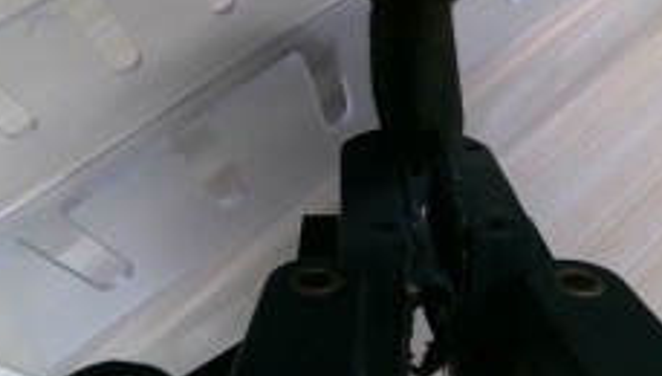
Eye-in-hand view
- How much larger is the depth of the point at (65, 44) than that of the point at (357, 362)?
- 12.2 centimetres
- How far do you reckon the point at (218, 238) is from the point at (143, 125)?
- 6.2 centimetres
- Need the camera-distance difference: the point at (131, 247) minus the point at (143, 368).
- 9.9 centimetres
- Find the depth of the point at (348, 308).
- 7.0 centimetres
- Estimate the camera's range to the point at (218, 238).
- 19.0 centimetres
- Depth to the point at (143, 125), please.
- 22.7 centimetres
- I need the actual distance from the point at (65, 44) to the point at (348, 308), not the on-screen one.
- 15.0 centimetres
